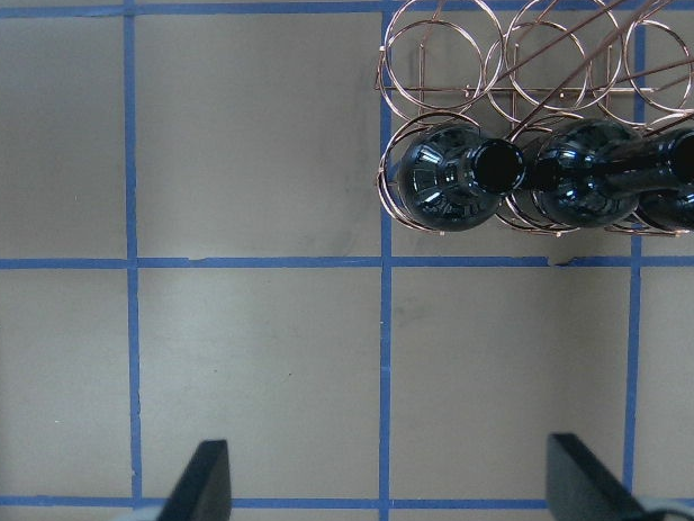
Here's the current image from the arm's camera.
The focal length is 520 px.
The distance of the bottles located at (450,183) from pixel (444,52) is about 0.241 metres.
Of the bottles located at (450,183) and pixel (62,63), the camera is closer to the bottles located at (450,183).
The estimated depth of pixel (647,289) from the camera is 0.495 metres.
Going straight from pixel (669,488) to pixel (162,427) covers 0.503 metres.
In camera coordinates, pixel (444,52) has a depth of 0.483 metres.
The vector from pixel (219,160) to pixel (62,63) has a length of 0.175 metres.
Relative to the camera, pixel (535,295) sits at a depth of 0.498 metres.
